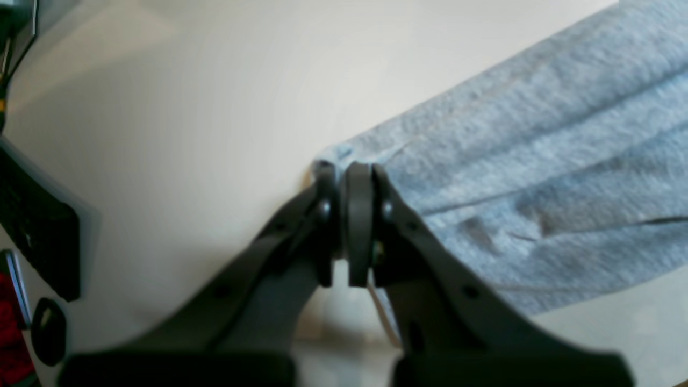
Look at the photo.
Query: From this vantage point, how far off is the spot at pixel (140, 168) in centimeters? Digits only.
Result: 30.4
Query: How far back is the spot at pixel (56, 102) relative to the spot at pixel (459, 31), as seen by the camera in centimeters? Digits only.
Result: 19.8
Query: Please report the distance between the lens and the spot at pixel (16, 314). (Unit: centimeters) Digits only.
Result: 51.1
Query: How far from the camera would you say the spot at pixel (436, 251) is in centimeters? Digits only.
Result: 7.6
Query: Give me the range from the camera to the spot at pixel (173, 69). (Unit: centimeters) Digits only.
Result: 27.3
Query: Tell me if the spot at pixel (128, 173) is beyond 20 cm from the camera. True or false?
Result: true
